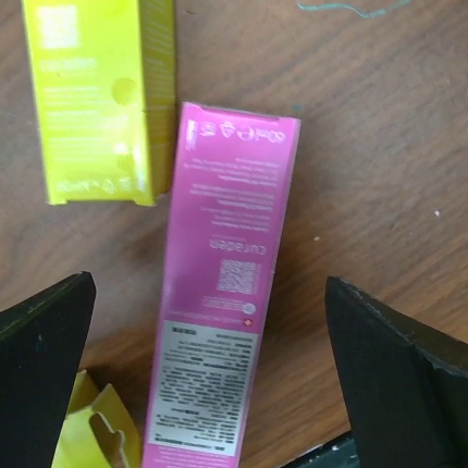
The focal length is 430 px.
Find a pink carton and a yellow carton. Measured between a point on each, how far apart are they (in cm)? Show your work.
Pink carton: at (224, 300), depth ≈ 14.1 cm
Yellow carton: at (99, 72), depth ≈ 12.7 cm
Difference in the image plane ≈ 8.0 cm
Depth difference = 14.1 - 12.7 = 1.4 cm
Straight-line distance = √(difference in the image plane² + depth difference²) = √(8.0² + 1.4²) = 8.1 cm
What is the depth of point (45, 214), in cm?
17.5
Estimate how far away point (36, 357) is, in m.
0.103
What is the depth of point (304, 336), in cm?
18.6
